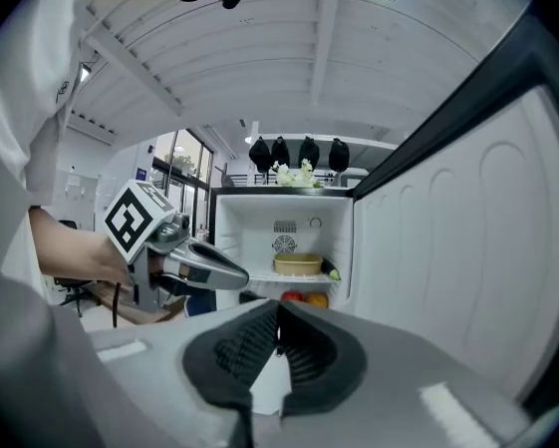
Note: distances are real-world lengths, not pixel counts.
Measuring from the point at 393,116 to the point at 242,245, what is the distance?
264.0 centimetres

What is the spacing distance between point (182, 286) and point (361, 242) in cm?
33.8

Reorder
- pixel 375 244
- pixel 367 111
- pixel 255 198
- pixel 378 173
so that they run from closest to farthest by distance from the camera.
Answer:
pixel 378 173 < pixel 375 244 < pixel 255 198 < pixel 367 111

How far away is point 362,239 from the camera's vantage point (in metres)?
0.30

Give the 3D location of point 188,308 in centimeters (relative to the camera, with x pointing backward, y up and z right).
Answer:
(-54.9, -37.1, -39.7)

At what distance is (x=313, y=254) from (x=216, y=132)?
5.76 m

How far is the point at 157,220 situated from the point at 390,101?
2742 mm

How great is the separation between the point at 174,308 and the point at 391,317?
223.0cm

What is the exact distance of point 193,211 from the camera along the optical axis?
534.0cm

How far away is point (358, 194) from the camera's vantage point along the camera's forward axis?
0.32m

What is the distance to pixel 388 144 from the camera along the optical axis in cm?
103.2

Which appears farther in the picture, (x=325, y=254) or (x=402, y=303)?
(x=325, y=254)

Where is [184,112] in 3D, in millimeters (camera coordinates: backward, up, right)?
(-1742, 1692, -1435)

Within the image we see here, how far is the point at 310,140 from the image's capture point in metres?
0.99

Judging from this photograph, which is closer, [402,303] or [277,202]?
[402,303]

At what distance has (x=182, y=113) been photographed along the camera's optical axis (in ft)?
5.72

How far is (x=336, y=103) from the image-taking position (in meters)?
1.65

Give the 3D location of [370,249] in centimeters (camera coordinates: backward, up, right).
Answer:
(-26.0, -5.0, 17.3)

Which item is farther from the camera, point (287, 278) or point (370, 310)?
point (287, 278)

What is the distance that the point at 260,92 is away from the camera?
1617mm

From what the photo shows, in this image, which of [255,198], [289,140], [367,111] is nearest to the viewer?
[255,198]

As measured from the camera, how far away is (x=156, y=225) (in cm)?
13.1

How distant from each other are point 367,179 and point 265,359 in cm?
31.0
